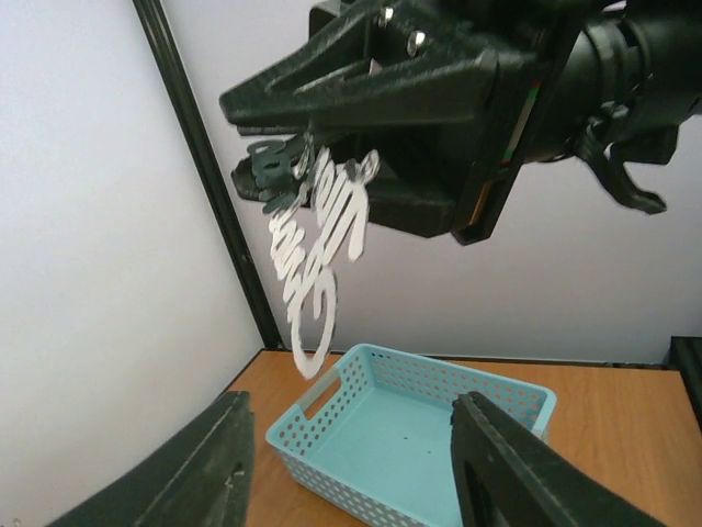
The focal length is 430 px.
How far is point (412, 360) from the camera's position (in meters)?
0.608

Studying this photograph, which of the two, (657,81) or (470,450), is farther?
(657,81)

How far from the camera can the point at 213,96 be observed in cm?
74.9

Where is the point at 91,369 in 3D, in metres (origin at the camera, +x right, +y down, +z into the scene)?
(-0.363, 0.148, 0.603)

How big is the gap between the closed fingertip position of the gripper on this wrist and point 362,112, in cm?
8.7

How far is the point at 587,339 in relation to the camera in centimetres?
67.5

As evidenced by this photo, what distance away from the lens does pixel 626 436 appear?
49.9 centimetres

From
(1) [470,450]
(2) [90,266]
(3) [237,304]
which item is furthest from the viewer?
(3) [237,304]

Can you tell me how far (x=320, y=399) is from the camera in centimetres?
64.9

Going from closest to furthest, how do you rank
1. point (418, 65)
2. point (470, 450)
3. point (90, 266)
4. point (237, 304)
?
point (470, 450)
point (418, 65)
point (90, 266)
point (237, 304)

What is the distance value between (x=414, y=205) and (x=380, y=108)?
1.66 inches

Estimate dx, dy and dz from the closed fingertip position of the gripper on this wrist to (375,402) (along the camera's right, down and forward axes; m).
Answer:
(0.042, 0.176, 0.563)

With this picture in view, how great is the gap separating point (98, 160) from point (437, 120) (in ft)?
2.111

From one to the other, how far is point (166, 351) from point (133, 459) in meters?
0.168

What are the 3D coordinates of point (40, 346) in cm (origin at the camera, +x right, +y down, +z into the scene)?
(-39.6, 10.5, 54.6)

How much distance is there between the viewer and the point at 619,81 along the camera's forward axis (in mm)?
162

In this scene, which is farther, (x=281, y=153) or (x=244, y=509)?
(x=281, y=153)

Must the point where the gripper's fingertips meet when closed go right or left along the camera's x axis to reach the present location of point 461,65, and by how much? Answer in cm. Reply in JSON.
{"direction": "right", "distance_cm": 3.1}

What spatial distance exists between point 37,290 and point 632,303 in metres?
0.821

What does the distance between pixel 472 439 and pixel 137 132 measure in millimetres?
750

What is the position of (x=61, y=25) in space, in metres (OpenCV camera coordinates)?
(-0.396, -0.331, 0.588)

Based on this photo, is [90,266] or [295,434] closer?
[295,434]

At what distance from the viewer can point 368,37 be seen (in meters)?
0.152

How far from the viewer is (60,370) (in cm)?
56.7

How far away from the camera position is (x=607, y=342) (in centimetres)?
66.4

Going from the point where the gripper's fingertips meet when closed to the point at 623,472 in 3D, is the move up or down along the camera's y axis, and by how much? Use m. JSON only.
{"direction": "down", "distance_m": 0.191}

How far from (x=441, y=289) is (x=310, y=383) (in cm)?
28.1
